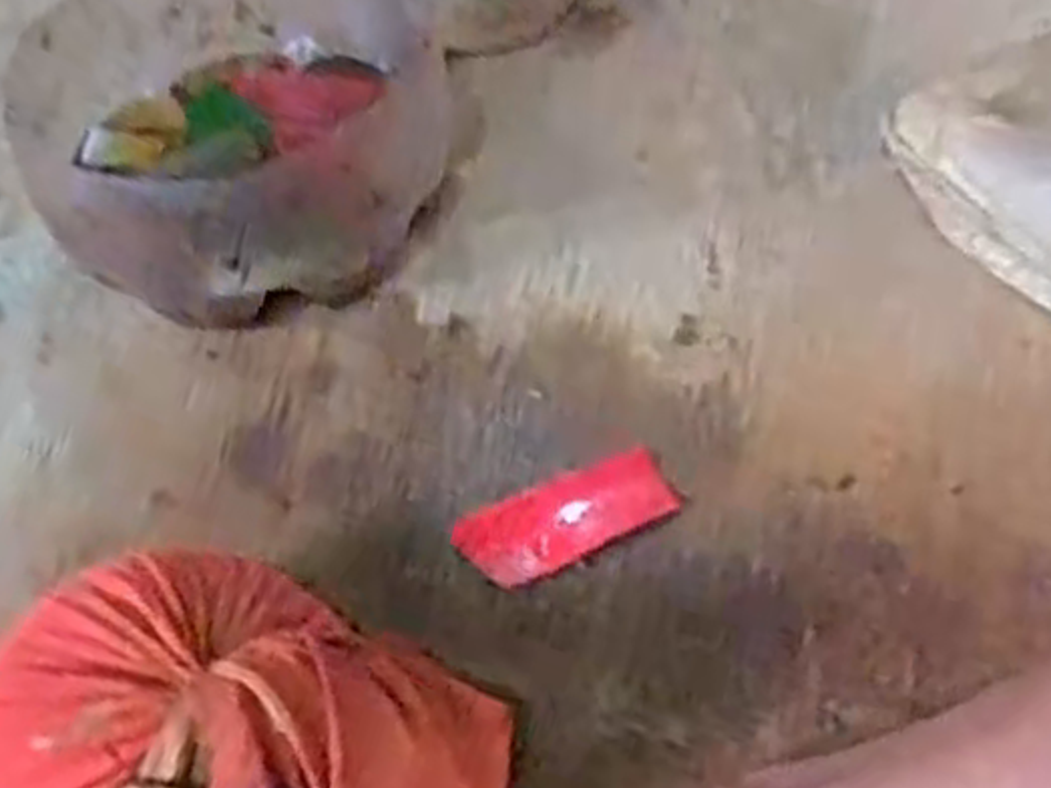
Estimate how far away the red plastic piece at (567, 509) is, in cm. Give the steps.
Endpoints: (468, 564), (666, 478)
Actual span ≈ 10.8 cm
Span in pixels = √((666 - 468)² + (564 - 478)²) = 216 px
Focal length ≈ 1430 px
Depth = focal length · actual span / span in pixels = 1430 · 10.8 / 216 = 71.5 cm
